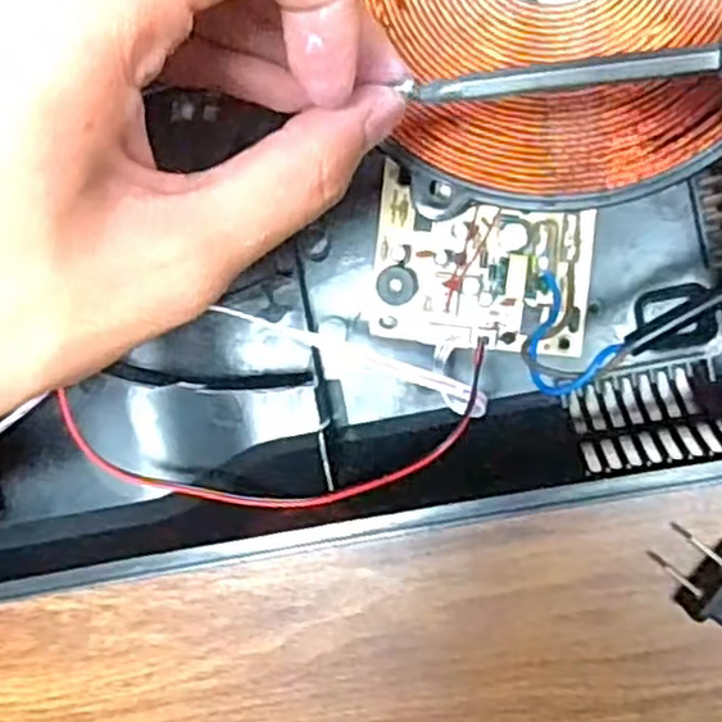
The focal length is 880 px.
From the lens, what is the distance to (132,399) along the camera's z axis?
30.1 centimetres

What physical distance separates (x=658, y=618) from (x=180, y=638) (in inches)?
6.68

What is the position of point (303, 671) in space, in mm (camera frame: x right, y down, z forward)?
(-21, 111, 323)

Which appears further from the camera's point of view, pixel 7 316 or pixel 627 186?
pixel 627 186

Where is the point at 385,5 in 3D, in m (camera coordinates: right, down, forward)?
(0.007, -0.107, 0.256)

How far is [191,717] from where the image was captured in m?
0.33

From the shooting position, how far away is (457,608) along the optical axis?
1.037ft

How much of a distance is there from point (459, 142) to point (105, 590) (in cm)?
20.6

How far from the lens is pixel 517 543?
1.021ft

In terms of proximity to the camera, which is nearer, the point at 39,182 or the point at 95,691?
the point at 39,182

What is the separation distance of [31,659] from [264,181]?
0.790ft

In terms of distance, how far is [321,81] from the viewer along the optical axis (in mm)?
169

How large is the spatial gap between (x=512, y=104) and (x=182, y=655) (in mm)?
225

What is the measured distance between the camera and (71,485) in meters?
0.30

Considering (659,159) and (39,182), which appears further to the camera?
(659,159)

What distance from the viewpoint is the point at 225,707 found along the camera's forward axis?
0.33 metres

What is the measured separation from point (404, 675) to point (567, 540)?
7.5cm

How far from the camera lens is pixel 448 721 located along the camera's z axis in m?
0.32

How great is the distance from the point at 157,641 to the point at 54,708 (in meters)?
0.05

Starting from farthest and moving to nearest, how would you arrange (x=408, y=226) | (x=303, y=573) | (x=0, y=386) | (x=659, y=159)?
(x=303, y=573) → (x=408, y=226) → (x=659, y=159) → (x=0, y=386)

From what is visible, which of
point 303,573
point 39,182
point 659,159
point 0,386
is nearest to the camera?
point 39,182

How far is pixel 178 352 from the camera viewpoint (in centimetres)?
30.4

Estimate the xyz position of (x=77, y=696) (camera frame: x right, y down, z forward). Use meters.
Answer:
(-0.104, 0.123, 0.334)
